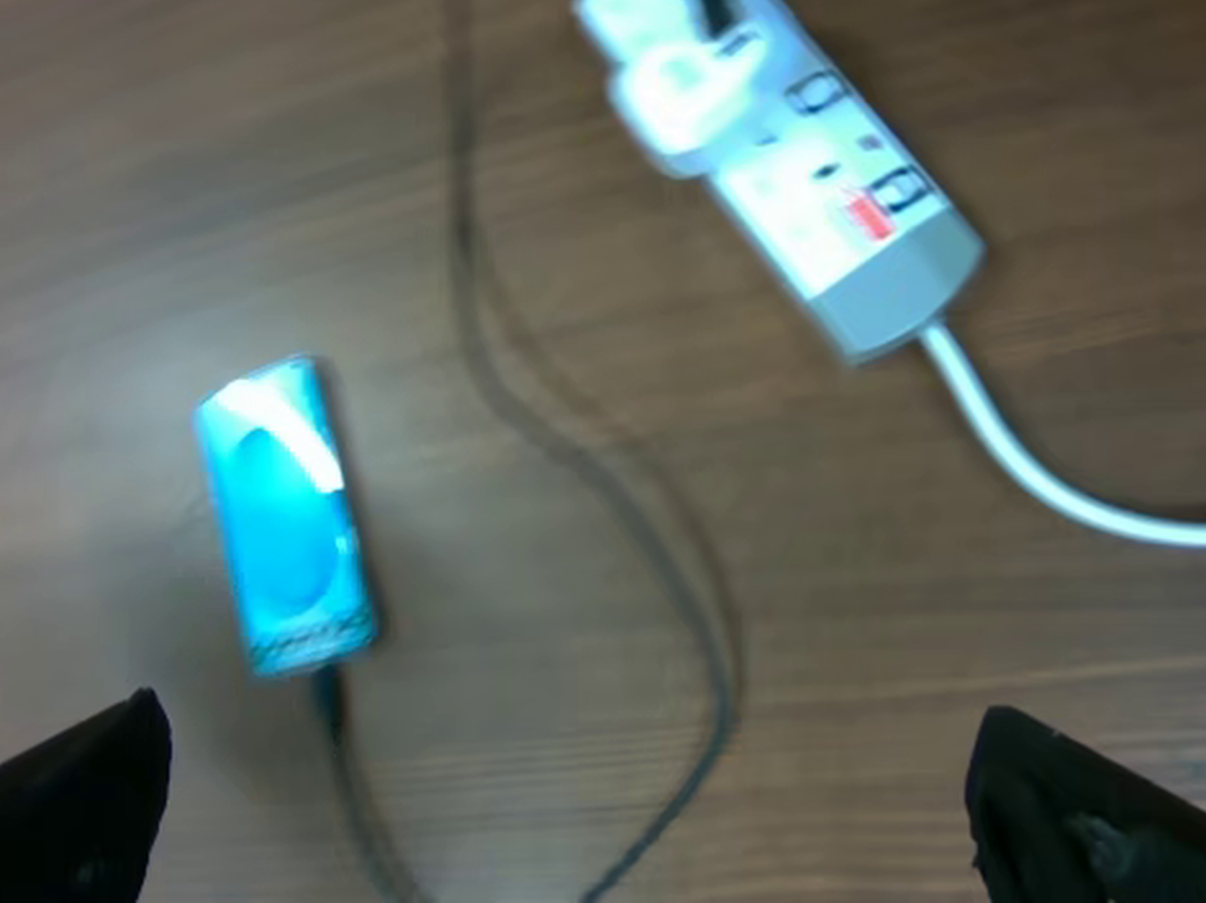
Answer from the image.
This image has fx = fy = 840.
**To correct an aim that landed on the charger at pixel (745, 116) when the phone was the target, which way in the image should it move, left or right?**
left

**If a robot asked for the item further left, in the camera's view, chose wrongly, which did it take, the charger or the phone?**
the charger

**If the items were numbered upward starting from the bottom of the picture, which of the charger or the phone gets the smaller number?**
the phone

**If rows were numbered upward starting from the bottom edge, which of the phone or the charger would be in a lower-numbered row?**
the phone

